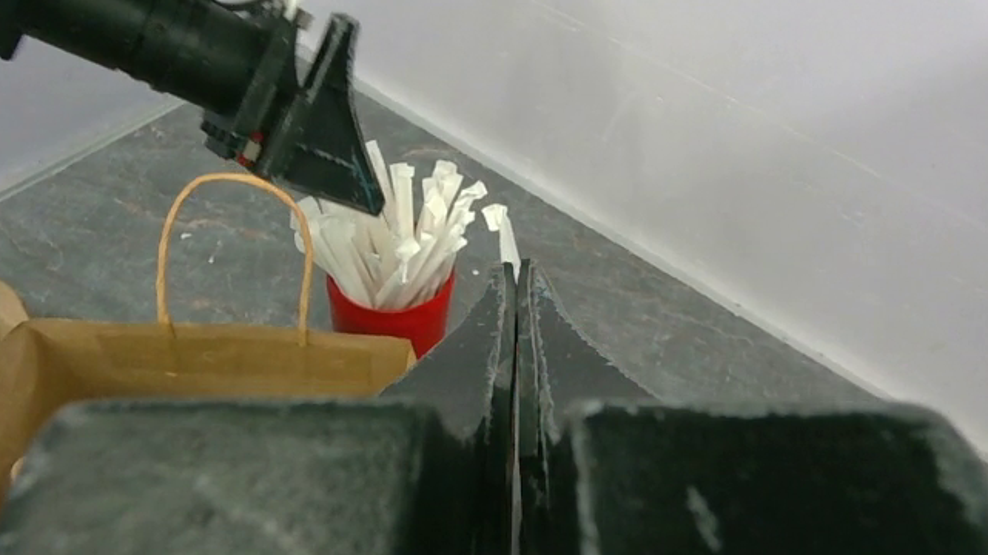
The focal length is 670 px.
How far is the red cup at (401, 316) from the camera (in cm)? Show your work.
Actual size ≈ 9.8 cm
Endpoints: (332, 320), (447, 314)
Size in pixels = √((447 − 332)² + (320 − 314)²) = 115 px
Depth = focal length × actual size / size in pixels = 670 × 9.8 / 115 = 57.1 cm
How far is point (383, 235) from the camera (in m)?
0.525
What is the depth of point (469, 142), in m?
0.908
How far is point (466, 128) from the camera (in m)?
0.912
